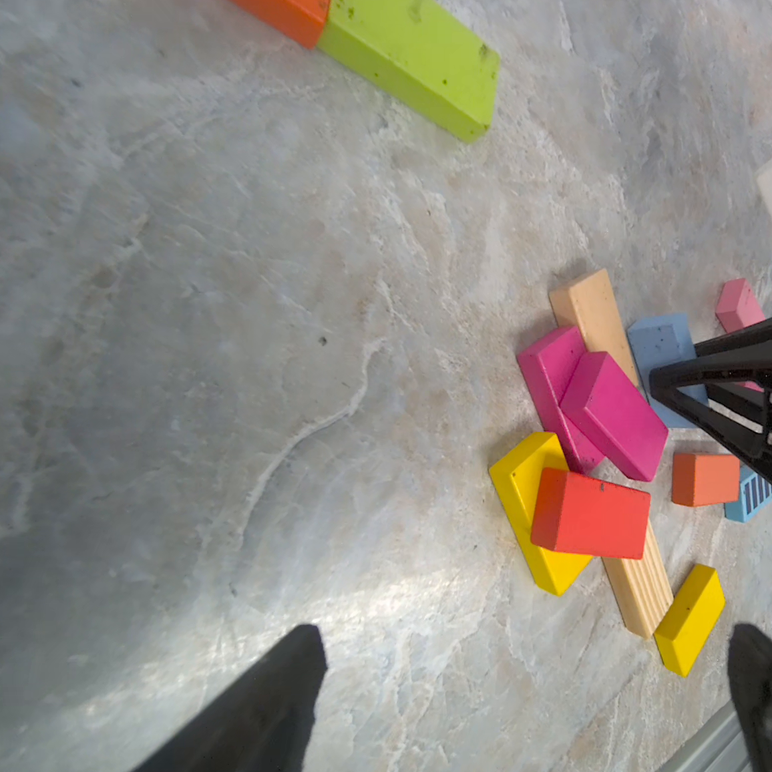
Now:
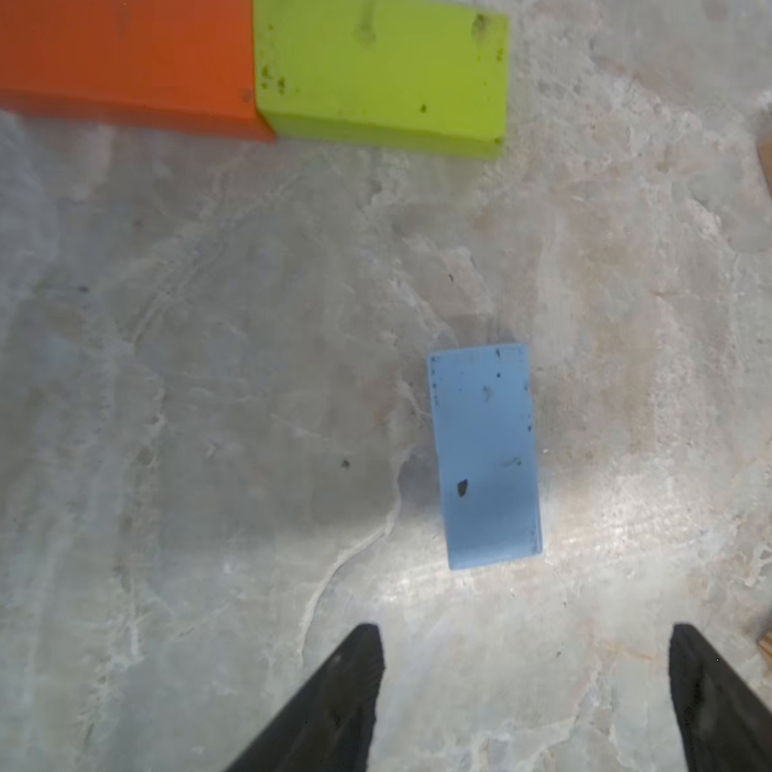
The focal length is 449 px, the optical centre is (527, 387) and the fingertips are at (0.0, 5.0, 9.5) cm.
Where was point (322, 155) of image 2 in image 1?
[346, 80]
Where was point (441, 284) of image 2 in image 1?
[421, 215]
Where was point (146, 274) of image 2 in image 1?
[157, 100]
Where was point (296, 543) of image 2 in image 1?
[259, 409]
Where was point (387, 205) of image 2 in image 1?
[390, 139]
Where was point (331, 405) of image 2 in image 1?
[319, 283]
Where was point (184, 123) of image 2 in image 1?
out of view
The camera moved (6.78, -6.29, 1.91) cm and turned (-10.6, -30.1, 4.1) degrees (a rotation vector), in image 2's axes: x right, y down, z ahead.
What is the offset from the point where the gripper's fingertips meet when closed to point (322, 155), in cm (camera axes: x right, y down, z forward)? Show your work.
In image 1: (346, 80)
Lens distortion: small
Without the rotation = (346, 80) rotated by (10.6, 30.1, -4.1) degrees = (558, -20)
Parallax in x = 558 - 322 = 236 px
Pixels from centre = 558 - 527 = 31 px
Depth = (focal length × move right - pixels from centre × move ahead) / parallax = (449 × 6.78 - 31 × 1.91) / 236 = (3044.22 - 59.21) / 236 = 2985.01 / 236 = 12.6 cm
Right of the camera ≈ -5.8 cm
Down from the camera ≈ -6.1 cm
From the fingertips = (right, down, depth) - fingertips = (-5.8, -6.1, 12.6) - (0.0, 5.0, 9.5) = (-5.8, -11.1, 3.1) cm
If I closed now, would that point be between the fingertips? no
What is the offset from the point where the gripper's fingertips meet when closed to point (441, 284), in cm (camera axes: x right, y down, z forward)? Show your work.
In image 1: (421, 215)
Lens distortion: small
Without the rotation = (421, 215) rotated by (10.6, 30.1, -4.1) degrees = (648, 108)
Parallax in x = 648 - 441 = 207 px
Pixels from centre = 648 - 527 = 121 px
Depth = (focal length × move right - pixels from centre × move ahead) / parallax = (449 × 6.78 - 121 × 1.91) / 207 = (3044.22 - 231.11) / 207 = 2813.11 / 207 = 13.6 cm
Right of the camera ≈ -2.6 cm
Down from the camera ≈ -2.9 cm
From the fingertips = (right, down, depth) - fingertips = (-2.6, -2.9, 13.6) - (0.0, 5.0, 9.5) = (-2.6, -7.9, 4.1) cm
If I closed now, would that point be between the fingertips? no
